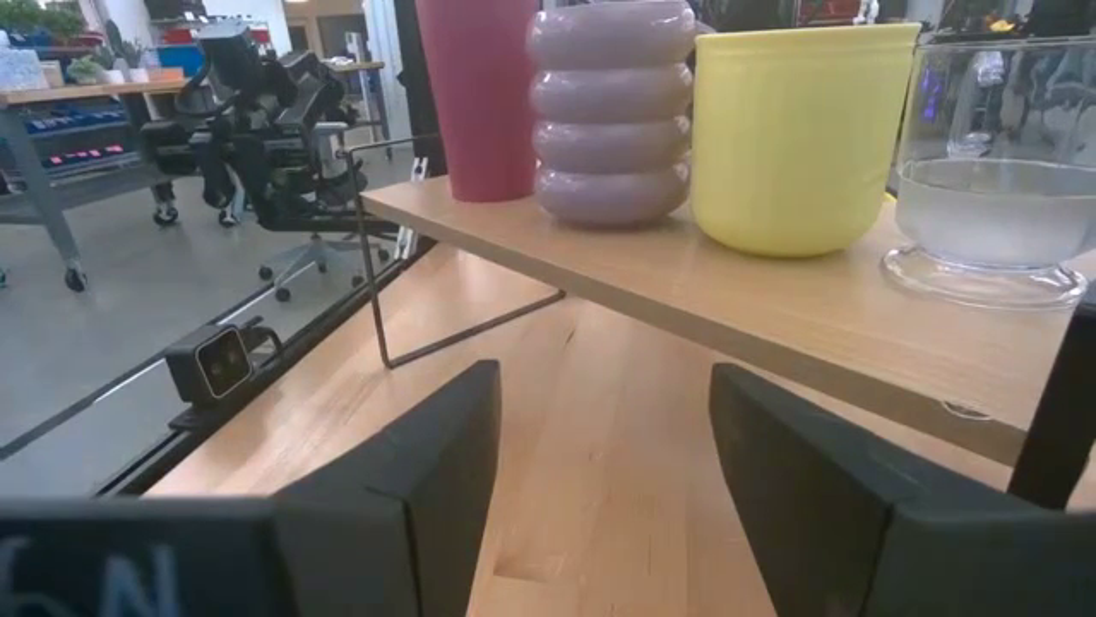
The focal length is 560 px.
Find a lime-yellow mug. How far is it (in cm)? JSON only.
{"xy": [800, 88], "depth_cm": 20.3}
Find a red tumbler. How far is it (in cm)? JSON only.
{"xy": [473, 28], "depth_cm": 30.8}
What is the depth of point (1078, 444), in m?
0.12
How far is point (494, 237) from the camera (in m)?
0.29
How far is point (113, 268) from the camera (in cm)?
338.0
